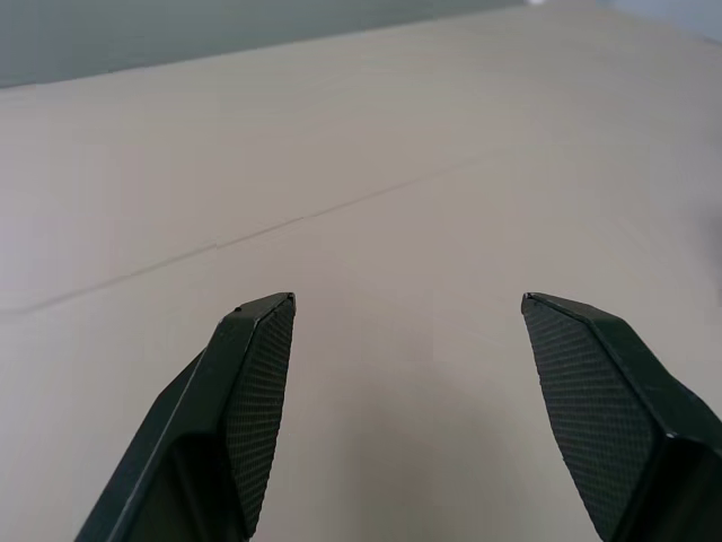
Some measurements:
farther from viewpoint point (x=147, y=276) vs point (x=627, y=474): point (x=147, y=276)
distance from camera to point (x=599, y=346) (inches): 2.8
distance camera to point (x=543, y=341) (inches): 3.6
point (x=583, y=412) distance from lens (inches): 2.9
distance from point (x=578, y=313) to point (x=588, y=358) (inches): 0.3
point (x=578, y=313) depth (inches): 3.1
